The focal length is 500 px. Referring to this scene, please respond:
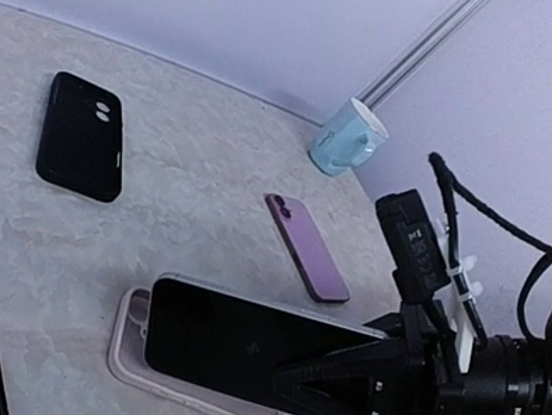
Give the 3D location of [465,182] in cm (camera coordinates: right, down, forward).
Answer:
(33.8, -4.7, 84.0)

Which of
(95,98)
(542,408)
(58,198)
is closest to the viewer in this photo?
(542,408)

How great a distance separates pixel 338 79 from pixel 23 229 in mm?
697

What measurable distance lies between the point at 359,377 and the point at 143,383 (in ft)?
0.459

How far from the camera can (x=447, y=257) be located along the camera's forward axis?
233mm

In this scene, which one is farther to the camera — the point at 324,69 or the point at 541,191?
the point at 324,69

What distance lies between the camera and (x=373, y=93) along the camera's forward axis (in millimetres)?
958

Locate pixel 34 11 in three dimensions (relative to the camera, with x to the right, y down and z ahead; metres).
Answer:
(-0.290, -0.249, 0.531)

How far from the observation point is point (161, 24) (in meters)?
0.640

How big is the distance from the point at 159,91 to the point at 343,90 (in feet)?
1.461

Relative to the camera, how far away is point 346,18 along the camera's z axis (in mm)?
777

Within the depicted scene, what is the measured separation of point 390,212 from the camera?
23.6 centimetres

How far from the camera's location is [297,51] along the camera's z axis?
0.793 meters

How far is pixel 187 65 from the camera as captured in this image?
725 mm

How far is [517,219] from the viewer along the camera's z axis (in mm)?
760

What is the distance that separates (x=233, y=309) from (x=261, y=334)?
0.071 feet

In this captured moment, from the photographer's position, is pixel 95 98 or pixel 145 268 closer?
pixel 145 268

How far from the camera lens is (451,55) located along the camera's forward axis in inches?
34.61

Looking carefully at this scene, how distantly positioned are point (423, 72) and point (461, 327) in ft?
2.549

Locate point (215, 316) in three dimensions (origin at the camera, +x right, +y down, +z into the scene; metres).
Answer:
(-0.035, 0.062, 0.279)

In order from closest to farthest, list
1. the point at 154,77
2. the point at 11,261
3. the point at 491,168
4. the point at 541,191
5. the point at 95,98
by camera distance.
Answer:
1. the point at 11,261
2. the point at 95,98
3. the point at 154,77
4. the point at 541,191
5. the point at 491,168

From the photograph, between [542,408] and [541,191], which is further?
[541,191]

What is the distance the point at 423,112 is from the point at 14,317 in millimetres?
813
